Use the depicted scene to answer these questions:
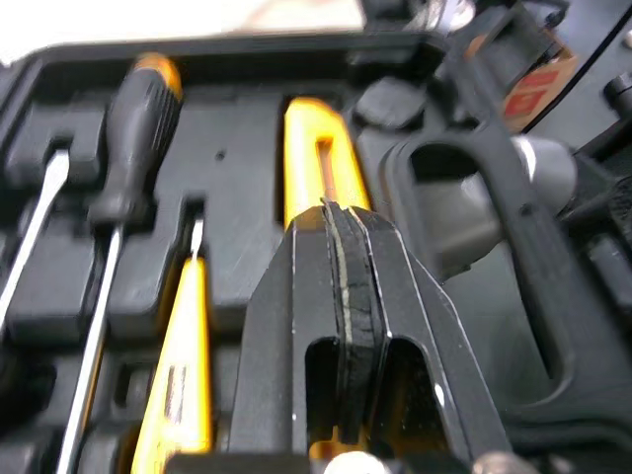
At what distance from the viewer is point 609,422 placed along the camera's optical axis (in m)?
0.086

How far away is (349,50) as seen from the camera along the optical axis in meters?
0.166

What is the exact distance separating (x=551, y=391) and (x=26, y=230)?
159mm

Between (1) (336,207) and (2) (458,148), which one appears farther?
(2) (458,148)

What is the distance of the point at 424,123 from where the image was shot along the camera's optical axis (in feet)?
0.526

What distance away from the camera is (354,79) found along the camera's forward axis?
0.173 meters

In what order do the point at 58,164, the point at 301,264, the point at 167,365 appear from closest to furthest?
the point at 301,264, the point at 167,365, the point at 58,164

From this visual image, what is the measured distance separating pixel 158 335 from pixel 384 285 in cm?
7.7

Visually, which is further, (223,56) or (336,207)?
(223,56)

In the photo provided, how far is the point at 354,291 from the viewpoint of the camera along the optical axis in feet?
0.207

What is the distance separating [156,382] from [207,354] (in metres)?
0.015

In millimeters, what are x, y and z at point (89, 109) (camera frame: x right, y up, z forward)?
(-89, 50, 151)

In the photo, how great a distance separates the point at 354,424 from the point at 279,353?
1.9 cm

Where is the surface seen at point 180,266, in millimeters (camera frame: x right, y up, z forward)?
(-42, -9, 121)

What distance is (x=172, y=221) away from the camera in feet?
0.408

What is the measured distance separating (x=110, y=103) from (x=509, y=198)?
0.541 ft

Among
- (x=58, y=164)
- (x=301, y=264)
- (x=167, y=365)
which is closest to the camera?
(x=301, y=264)

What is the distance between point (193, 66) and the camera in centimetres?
16.7

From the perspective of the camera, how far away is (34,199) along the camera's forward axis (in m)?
0.138

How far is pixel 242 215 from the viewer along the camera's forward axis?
125 millimetres

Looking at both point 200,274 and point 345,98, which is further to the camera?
point 345,98

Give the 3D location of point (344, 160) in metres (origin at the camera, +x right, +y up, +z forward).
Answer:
(0.010, 0.027, 0.137)

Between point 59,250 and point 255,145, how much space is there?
2.83 inches
